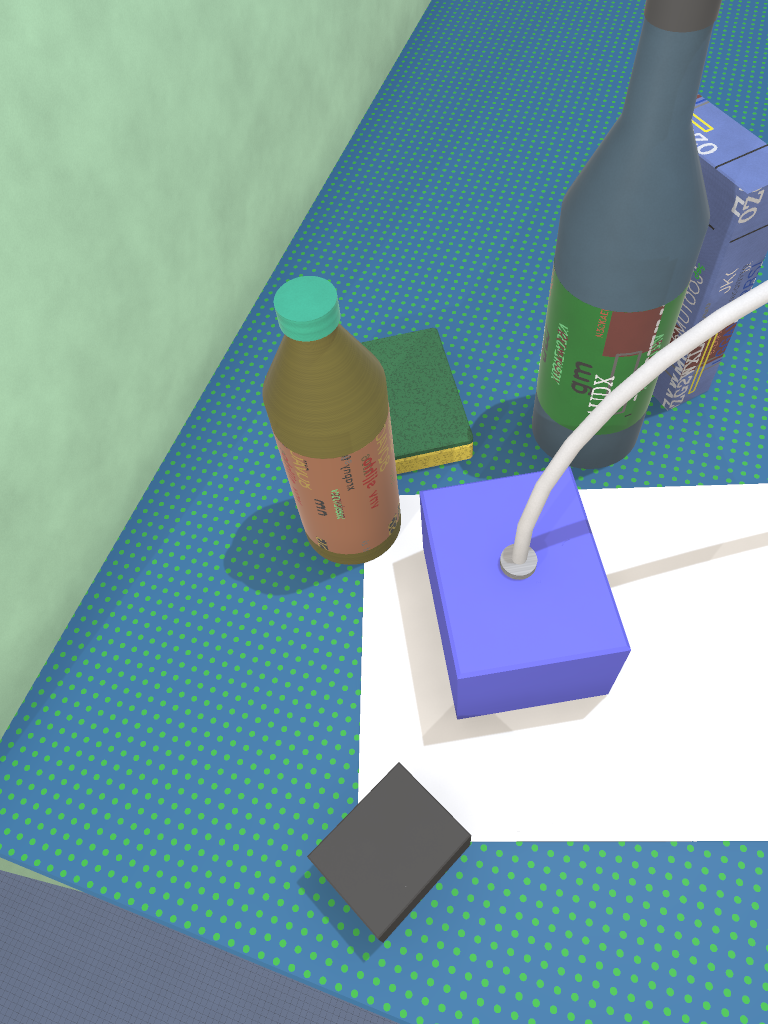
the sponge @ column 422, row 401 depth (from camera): 56.5 cm.
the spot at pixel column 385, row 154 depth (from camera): 75.7 cm.
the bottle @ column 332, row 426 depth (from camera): 40.2 cm.
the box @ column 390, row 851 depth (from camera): 40.1 cm.
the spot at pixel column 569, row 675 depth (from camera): 42.6 cm.
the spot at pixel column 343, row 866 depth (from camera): 39.9 cm.
